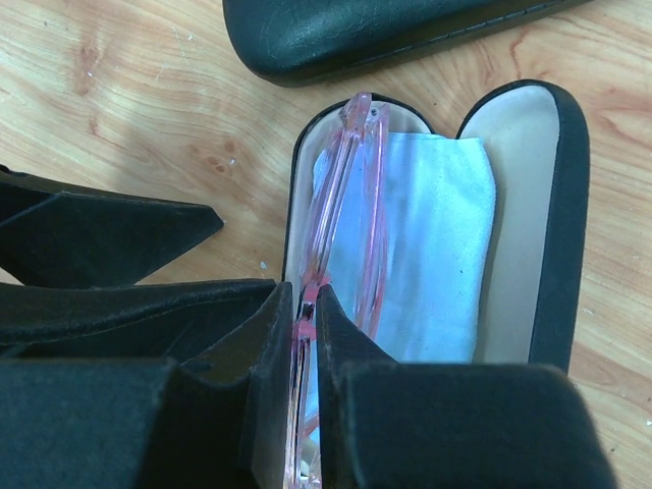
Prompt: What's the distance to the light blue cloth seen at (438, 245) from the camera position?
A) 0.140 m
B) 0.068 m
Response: A

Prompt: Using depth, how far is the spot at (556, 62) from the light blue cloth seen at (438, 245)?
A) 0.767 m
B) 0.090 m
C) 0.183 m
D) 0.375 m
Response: B

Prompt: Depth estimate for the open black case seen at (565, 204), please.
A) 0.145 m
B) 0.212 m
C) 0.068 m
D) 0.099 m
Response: D

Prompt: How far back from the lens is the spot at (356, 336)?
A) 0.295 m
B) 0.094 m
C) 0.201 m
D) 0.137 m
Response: B

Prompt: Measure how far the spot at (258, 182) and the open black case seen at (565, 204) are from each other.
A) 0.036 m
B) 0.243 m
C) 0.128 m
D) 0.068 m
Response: C

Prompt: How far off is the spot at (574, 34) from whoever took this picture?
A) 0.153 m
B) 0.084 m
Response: A

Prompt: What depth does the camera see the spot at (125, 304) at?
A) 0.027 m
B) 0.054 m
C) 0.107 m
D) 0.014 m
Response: C

